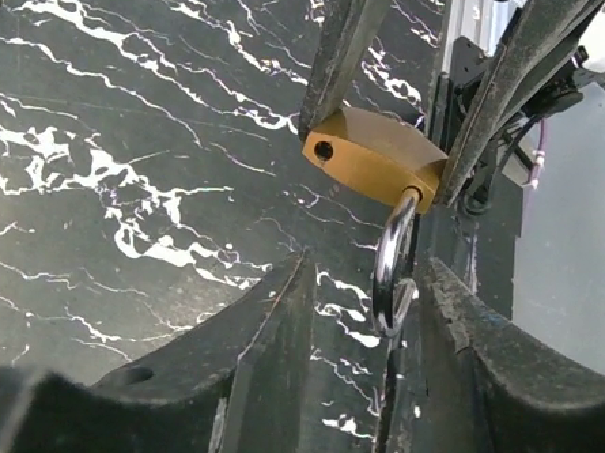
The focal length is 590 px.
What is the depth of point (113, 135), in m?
0.383
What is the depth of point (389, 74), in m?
0.579
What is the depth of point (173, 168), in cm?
40.0
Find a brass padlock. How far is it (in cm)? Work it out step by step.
Location: (363, 146)
Edges: (312, 130), (438, 181)
Apparent size = sqrt((438 - 312)^2 + (181 - 130)^2) = 136 px
True size ≈ 3.6 cm
Distance = focal length * true size / apparent size = 590 * 3.6 / 136 = 15.6 cm
